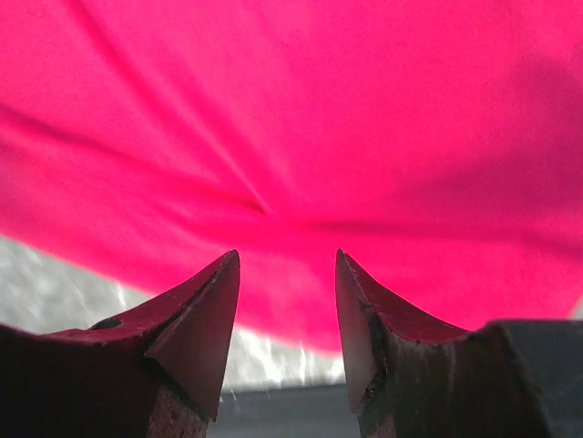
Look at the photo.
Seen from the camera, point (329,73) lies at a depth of 178 millimeters.
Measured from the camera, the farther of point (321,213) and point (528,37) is point (321,213).
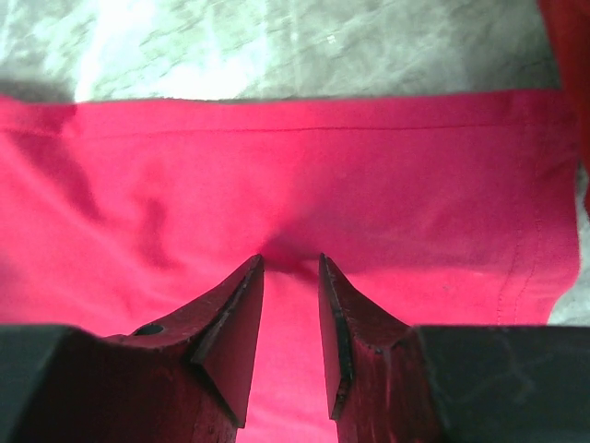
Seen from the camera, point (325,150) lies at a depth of 132 millimeters.
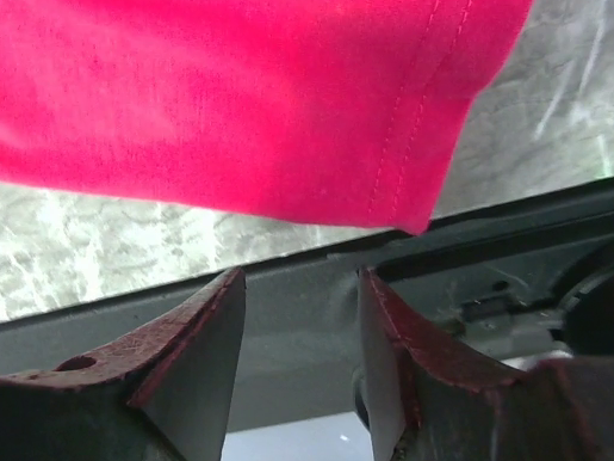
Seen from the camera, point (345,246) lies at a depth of 170 millimeters.
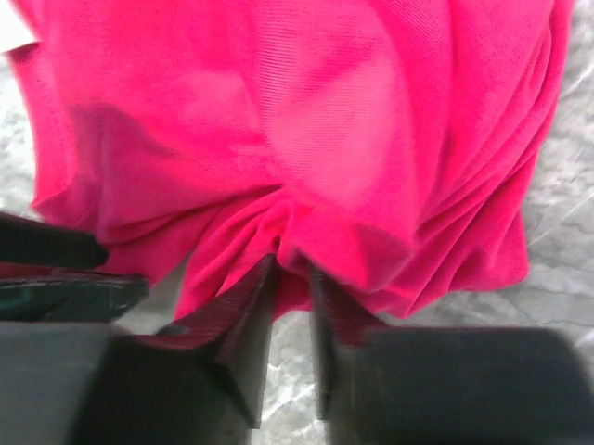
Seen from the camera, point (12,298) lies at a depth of 127 millimeters.
